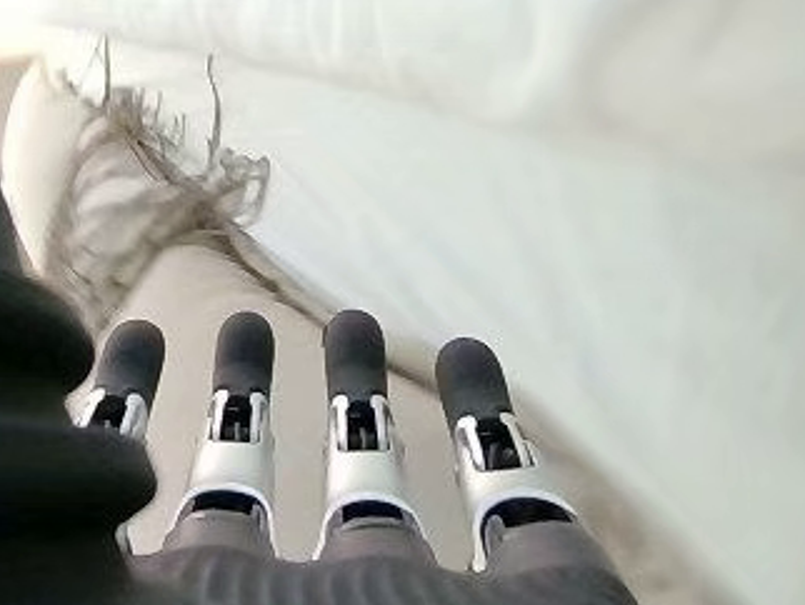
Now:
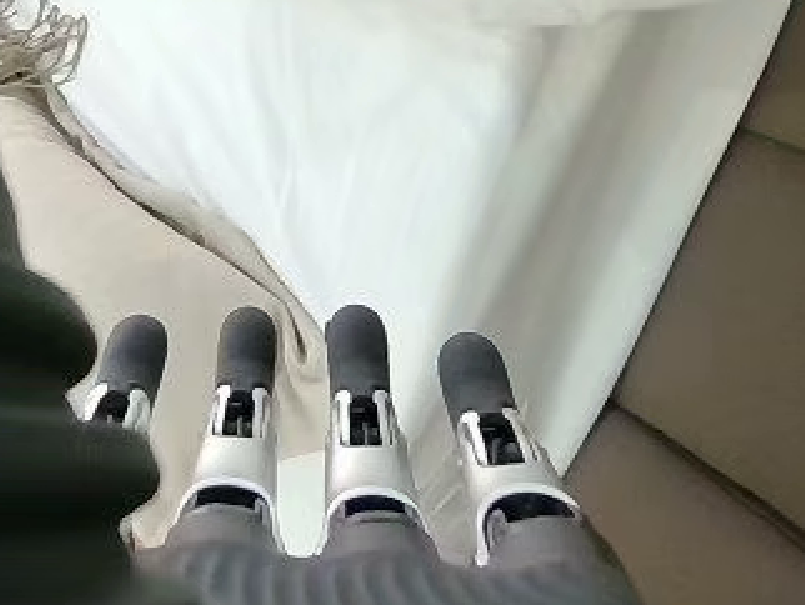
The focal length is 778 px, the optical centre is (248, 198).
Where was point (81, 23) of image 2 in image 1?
[261, 164]
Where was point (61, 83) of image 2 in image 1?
[246, 225]
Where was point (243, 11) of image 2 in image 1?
[470, 143]
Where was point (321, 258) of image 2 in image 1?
[643, 419]
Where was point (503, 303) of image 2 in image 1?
out of view
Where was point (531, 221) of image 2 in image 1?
out of view
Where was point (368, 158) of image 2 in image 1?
[697, 305]
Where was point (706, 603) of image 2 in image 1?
out of view
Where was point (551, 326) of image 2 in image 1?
out of view
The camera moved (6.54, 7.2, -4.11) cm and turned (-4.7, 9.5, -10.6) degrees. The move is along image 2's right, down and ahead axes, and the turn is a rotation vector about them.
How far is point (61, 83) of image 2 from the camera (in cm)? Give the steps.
Same point in image 1: (246, 225)
Lens distortion: small
Without the rotation = (246, 225) rotated by (4.7, -9.5, 10.6) degrees = (117, 148)
Parallax in y = 148 - 83 = 65 px
Pixels from centre = 148 - 198 = -50 px
Depth = (focal length * move down - pixels from centre * move ahead) / parallax = (778 * 7.2 - (-50) * (-4.11)) / 65 = (5601.6 - 205.5) / 65 = 5396.1 / 65 = 83.0 cm
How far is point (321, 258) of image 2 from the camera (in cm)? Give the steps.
Same point in image 1: (643, 419)
Lens distortion: too large to triangulate
Depth ≈ 47.4 cm
